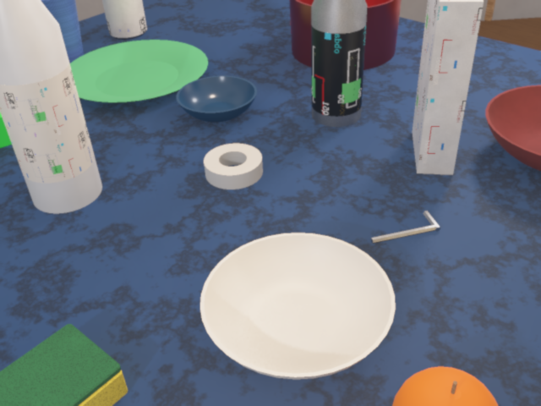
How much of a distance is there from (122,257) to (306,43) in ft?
1.537

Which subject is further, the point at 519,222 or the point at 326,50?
the point at 326,50

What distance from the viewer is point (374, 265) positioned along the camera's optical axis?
19.42 inches

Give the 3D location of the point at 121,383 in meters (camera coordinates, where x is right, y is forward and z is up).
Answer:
(-0.110, 0.433, -0.134)

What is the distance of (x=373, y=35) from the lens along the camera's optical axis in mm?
847

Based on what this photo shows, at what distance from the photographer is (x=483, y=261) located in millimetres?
541

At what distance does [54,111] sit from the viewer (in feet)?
1.849

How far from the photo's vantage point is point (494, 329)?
1.567 feet

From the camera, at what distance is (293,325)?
485mm

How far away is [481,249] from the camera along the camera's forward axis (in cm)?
55.5

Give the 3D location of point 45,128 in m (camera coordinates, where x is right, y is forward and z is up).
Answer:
(-0.219, 0.568, 0.072)

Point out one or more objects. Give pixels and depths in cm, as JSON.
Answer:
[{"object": "box", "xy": [444, 82], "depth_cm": 58.7}, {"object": "hex key", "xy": [409, 232], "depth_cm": 57.1}]

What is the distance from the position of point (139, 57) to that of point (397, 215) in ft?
1.757

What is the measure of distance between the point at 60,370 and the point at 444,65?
441mm

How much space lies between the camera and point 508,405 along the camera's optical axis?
0.422m

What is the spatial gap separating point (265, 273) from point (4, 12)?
0.323 m

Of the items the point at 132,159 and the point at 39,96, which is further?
the point at 132,159

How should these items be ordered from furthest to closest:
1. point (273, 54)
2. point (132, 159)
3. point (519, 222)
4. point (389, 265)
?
1. point (273, 54)
2. point (132, 159)
3. point (519, 222)
4. point (389, 265)
